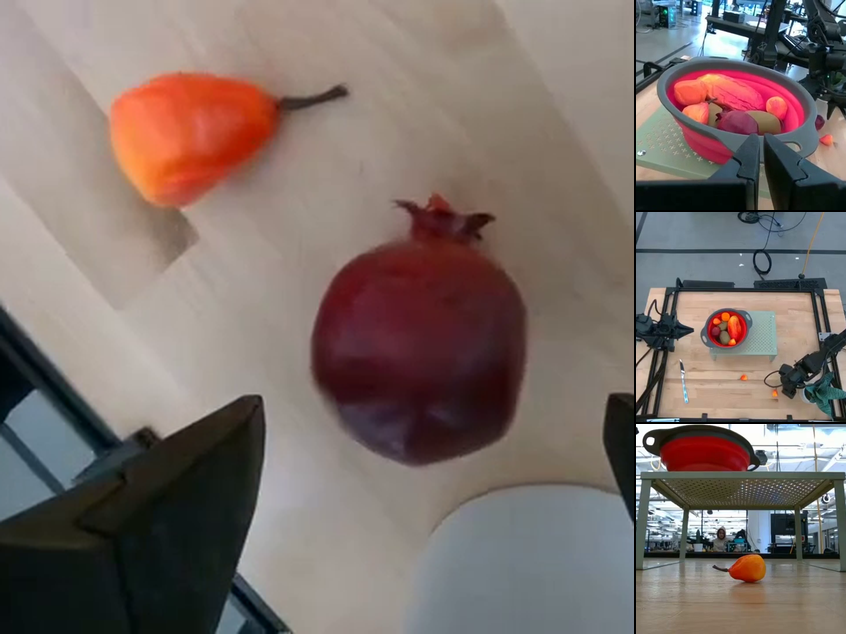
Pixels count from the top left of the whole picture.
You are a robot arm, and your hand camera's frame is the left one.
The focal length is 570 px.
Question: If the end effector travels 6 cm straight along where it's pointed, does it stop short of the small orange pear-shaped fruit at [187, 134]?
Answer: no

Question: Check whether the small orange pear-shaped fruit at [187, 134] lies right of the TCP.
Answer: no

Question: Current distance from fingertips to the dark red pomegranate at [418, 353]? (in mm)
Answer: 18 mm

